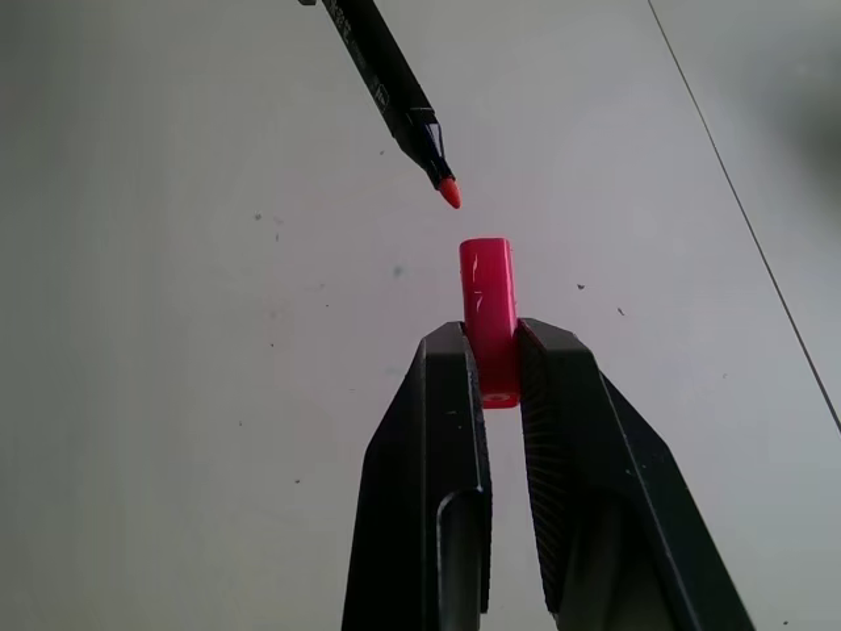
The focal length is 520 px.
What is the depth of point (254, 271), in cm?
17.9
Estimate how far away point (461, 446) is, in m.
0.064
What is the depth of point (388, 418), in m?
0.070
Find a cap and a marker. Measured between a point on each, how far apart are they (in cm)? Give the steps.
Cap: pixel (488, 299), depth: about 10.1 cm
Marker: pixel (396, 99), depth: about 11.8 cm
Gap in the image plane: about 5.0 cm
Depth gap = 11.8 - 10.1 = 1.7 cm
Straight-line distance = sqrt(gap in the image plane^2 + depth gap^2) = sqrt(5.0^2 + 1.7^2) = 5.3 cm
